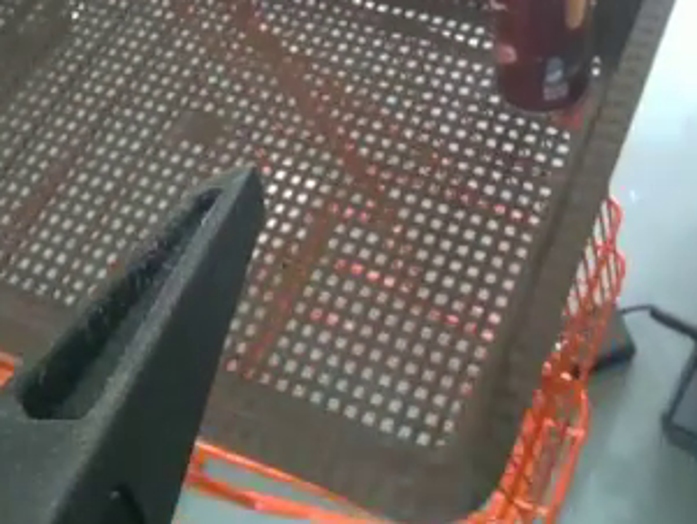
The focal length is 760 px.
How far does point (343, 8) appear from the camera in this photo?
0.556 metres

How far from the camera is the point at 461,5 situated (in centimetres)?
51.5

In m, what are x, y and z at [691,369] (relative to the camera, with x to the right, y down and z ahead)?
(0.491, 0.156, 1.041)

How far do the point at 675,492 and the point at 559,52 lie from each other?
2.602 ft

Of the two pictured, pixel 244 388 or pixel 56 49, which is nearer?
pixel 244 388

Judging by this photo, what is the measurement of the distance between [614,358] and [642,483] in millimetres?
183

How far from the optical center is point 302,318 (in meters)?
0.458

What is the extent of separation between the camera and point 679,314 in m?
1.115

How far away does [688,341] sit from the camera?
3.547 ft

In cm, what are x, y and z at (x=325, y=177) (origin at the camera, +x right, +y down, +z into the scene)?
(-1.2, -5.4, 49.9)

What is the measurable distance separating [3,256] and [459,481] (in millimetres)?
340

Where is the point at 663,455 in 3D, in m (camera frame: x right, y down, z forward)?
(0.442, 0.273, 1.029)

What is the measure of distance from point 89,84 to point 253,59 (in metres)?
0.118

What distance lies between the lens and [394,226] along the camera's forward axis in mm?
470

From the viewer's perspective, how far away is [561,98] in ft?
1.501

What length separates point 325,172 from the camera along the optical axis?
0.500 meters

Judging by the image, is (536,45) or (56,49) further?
(56,49)

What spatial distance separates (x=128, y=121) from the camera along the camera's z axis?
0.560m

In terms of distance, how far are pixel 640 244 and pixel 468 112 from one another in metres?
0.801

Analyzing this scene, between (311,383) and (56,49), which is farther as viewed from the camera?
(56,49)

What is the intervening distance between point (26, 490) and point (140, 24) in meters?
0.568
